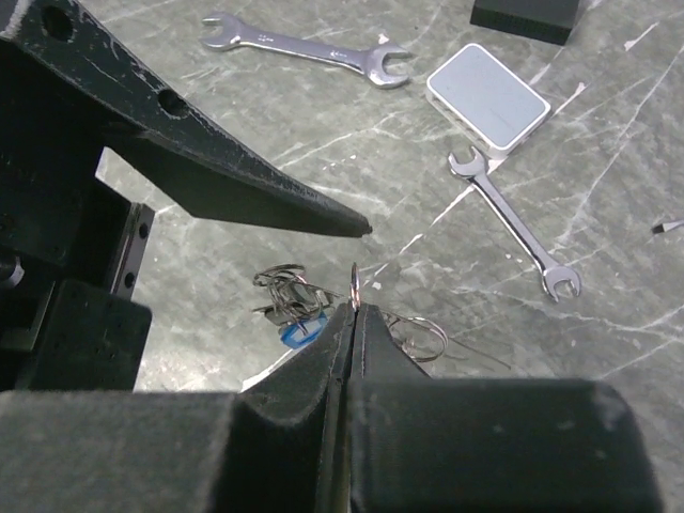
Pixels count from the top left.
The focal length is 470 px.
farther from camera (the spot at (12, 207) vs the spot at (325, 315)):
the spot at (325, 315)
distance between the spot at (486, 21) and the spot at (12, 207):
47.0 centimeters
camera depth of the spot at (16, 454):
3.3 centimeters
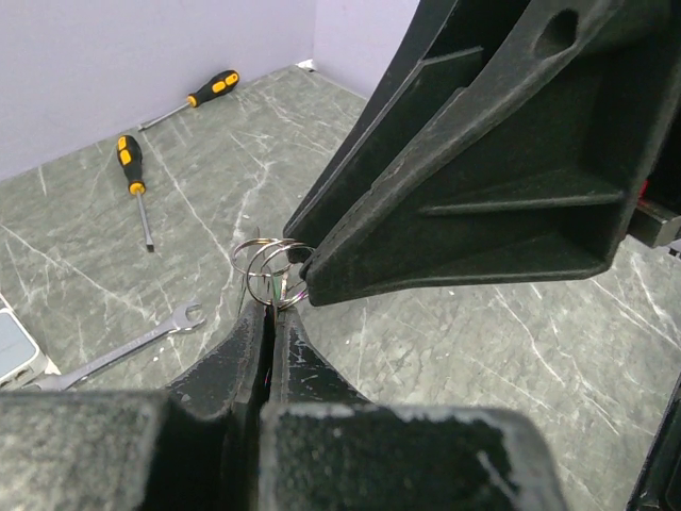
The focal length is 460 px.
farther from camera (the spot at (400, 366) vs the spot at (331, 234)):
the spot at (400, 366)
distance between the spot at (400, 366) and the spot at (344, 217):
33.6 centimeters
camera depth of the spot at (480, 352):
45.9 centimeters
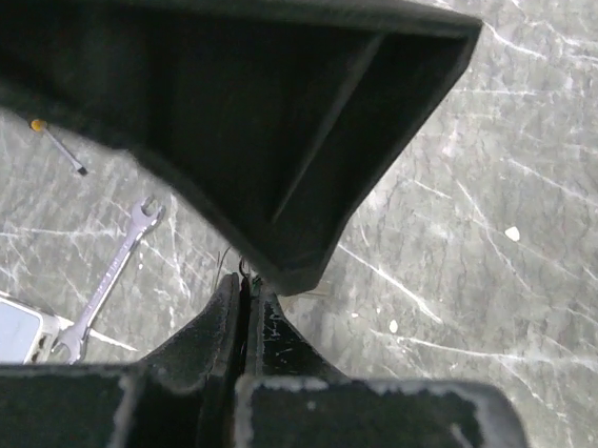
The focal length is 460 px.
farther from camera (the spot at (226, 327) vs the spot at (593, 145)):
the spot at (593, 145)
distance between the spot at (484, 210) and the spot at (226, 327):
28.7 centimeters
camera depth of the spot at (549, 2):
38.9 centimeters
